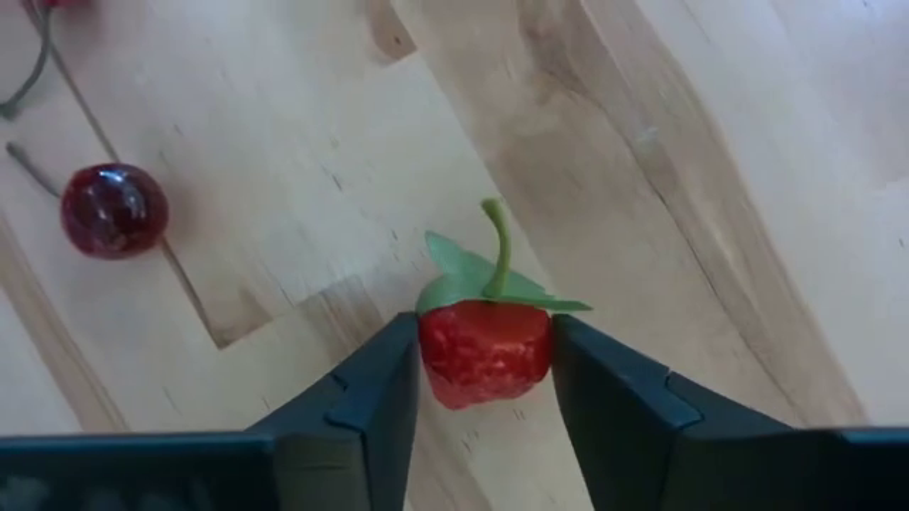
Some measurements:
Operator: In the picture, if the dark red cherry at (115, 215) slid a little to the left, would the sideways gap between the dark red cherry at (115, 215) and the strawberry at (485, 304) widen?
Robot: yes
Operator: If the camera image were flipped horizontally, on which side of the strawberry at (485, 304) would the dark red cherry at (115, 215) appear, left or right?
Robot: right
